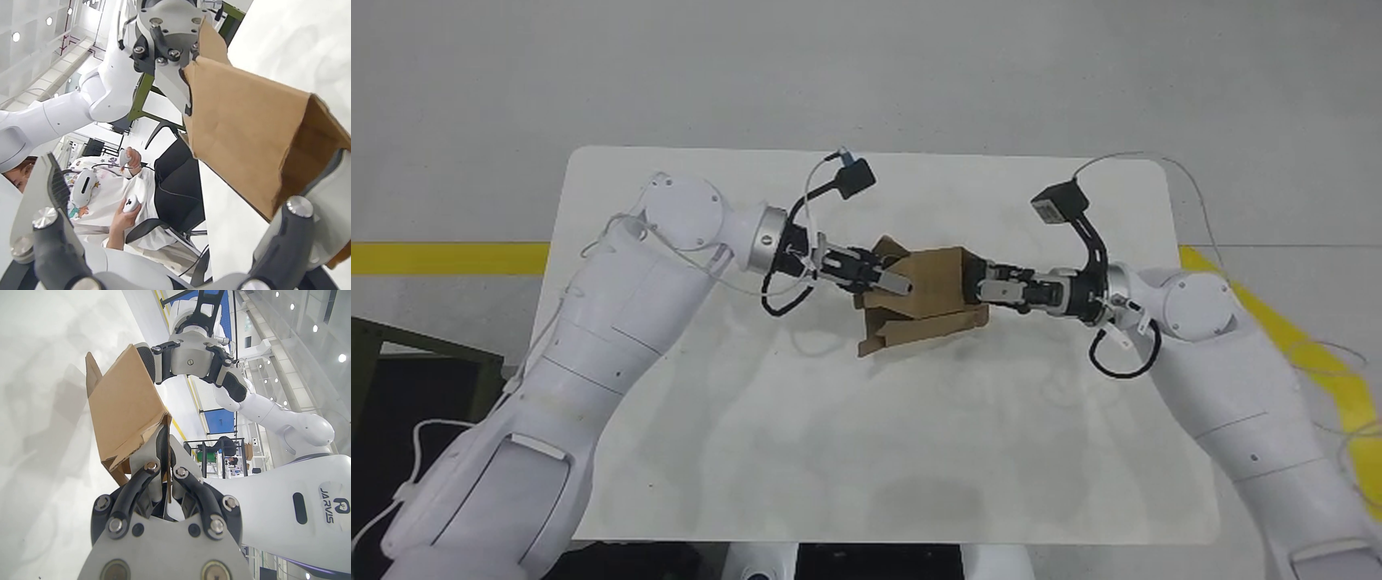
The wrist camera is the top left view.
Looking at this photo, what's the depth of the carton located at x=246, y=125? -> About 10.9cm
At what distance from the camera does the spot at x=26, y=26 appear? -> About 507.2cm
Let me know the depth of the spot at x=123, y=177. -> About 102.5cm
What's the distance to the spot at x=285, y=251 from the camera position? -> About 6.8cm
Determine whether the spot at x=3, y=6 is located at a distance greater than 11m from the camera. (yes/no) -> No
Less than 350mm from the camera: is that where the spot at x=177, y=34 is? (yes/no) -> Yes
